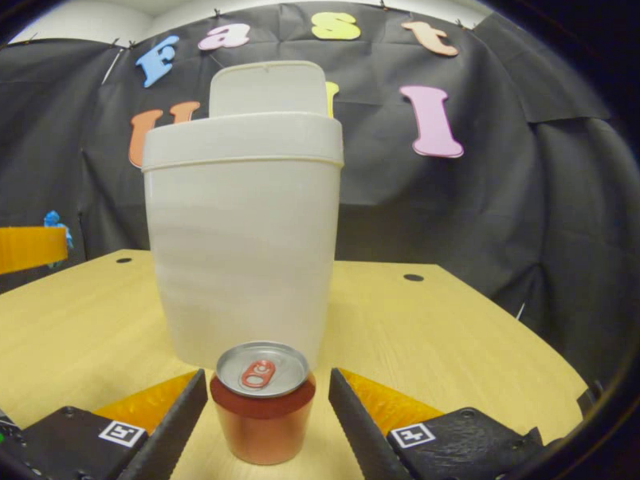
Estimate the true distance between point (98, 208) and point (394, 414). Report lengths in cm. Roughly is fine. 114 centimetres or so.
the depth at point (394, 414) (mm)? Its depth is about 83 millimetres.
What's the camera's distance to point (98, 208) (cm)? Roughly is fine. Roughly 72 centimetres from the viewpoint.
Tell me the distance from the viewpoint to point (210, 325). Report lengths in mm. Maybe 223 millimetres.
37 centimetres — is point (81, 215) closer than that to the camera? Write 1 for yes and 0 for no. 0
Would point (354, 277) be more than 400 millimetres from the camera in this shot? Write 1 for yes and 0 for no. 1
